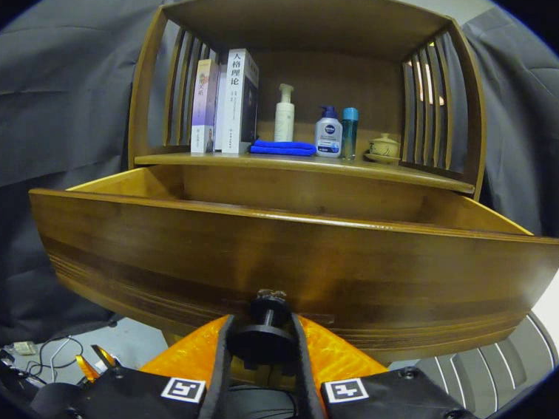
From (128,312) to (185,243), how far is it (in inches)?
4.62

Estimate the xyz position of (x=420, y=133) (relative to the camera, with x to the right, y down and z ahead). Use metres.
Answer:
(0.329, -0.208, 0.470)

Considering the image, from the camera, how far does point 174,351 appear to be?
84 millimetres

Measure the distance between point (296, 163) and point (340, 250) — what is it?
0.204 metres

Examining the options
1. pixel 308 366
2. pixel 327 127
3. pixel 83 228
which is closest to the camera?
pixel 308 366

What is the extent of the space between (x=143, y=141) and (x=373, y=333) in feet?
1.412

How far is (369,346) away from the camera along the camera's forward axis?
0.466 feet

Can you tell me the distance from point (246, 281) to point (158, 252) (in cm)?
6.1

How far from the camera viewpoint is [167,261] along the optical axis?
0.141 m

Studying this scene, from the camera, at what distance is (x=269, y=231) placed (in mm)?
125

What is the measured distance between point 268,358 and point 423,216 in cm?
39.0

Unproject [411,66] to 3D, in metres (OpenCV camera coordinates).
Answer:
(0.364, -0.455, 0.471)

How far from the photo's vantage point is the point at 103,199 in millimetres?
137

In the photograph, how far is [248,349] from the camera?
104 mm

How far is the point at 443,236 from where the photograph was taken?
0.372 ft

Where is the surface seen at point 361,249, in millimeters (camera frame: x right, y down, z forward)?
(44, 24, 122)

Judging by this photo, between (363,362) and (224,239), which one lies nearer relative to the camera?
(363,362)

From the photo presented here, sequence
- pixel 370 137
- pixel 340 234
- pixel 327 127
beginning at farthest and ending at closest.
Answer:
pixel 370 137
pixel 327 127
pixel 340 234

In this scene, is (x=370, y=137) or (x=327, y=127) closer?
(x=327, y=127)

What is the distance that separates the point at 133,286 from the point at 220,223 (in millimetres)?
104

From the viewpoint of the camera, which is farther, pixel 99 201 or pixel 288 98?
pixel 288 98

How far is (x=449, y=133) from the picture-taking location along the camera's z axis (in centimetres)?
34.5

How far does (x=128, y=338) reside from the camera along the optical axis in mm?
732
